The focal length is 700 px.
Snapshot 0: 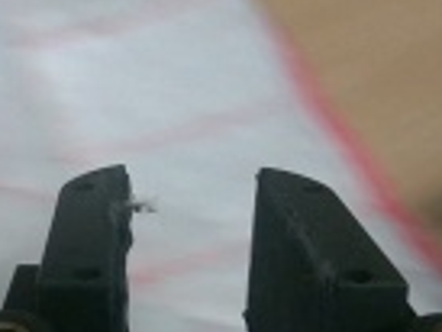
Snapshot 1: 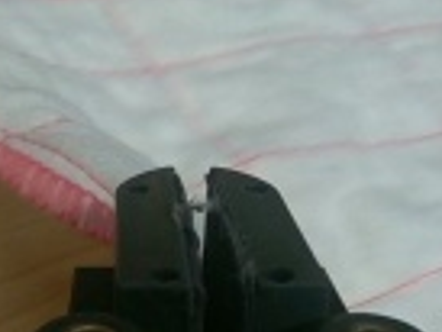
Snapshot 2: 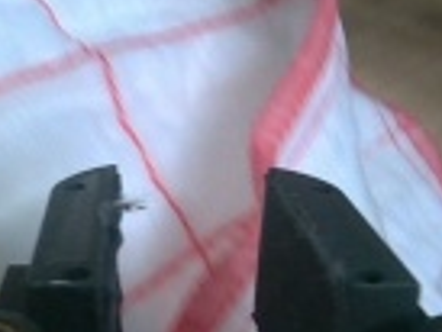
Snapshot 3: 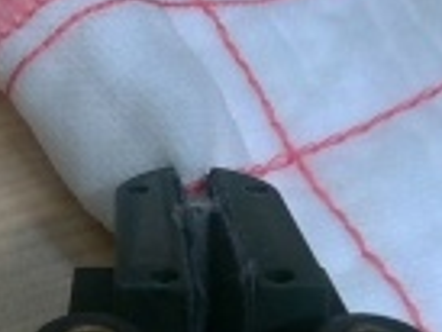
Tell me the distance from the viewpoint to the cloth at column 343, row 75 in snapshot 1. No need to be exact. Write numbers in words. Twenty-four centimetres.
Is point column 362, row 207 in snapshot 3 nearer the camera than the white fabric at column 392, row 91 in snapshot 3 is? Yes.
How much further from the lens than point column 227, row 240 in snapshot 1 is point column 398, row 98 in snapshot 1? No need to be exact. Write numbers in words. Fifteen centimetres.
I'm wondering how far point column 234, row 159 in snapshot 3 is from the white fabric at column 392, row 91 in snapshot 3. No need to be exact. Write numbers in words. Four centimetres.
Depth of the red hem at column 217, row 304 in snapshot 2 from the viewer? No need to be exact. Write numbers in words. Twelve centimetres.
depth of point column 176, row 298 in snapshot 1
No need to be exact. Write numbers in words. Eight centimetres.
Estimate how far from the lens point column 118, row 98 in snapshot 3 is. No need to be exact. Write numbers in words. Ten centimetres.
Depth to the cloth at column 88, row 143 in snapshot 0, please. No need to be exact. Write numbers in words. Twenty-one centimetres.
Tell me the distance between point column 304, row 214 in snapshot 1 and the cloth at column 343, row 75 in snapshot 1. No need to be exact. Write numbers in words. Six centimetres.
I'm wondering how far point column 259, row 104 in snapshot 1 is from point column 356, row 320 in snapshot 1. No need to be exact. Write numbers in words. Fourteen centimetres.
